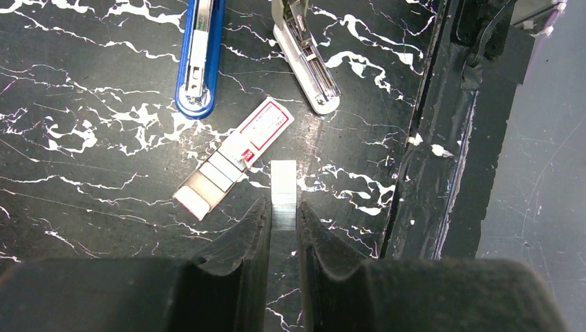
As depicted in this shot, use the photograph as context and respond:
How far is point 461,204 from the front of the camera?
35.8cm

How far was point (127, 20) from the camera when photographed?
0.278m

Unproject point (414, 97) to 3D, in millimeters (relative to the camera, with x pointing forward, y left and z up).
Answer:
(344, -147, 83)

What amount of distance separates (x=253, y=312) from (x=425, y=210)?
32.7cm

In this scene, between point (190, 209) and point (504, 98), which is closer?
point (190, 209)

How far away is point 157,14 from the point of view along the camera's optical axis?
0.930 feet

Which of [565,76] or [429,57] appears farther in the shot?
[565,76]

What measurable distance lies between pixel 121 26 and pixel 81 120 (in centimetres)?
9.5

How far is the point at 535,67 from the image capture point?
380 millimetres

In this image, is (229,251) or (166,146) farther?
(166,146)

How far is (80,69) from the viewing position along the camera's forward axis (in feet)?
0.886

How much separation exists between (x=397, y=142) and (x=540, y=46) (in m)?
0.242

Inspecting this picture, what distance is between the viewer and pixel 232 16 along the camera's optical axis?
29.8 cm

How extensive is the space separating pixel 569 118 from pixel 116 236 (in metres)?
0.564

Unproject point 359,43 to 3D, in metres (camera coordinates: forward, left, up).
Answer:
(0.328, -0.080, 0.138)

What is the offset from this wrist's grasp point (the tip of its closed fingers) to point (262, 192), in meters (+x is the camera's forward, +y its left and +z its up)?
(0.158, 0.023, -0.007)

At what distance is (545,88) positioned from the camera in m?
0.384

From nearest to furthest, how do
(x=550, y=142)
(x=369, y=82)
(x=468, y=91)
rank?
(x=369, y=82) → (x=468, y=91) → (x=550, y=142)

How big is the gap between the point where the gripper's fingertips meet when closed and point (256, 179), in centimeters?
15.9

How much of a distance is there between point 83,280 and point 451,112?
40.1 centimetres

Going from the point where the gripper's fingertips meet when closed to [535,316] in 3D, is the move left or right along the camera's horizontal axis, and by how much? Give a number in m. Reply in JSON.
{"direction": "right", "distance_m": 0.027}

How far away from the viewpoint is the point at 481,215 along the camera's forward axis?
0.364 meters

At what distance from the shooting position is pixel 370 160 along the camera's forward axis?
332 millimetres

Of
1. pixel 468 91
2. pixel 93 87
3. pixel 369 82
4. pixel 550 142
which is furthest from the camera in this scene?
pixel 550 142

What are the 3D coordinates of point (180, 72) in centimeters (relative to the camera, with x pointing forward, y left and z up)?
(28.3, 10.1, 9.2)

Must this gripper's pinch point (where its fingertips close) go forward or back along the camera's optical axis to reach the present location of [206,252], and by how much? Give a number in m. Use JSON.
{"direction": "back", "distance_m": 0.066}

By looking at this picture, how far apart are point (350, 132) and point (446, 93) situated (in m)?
0.135
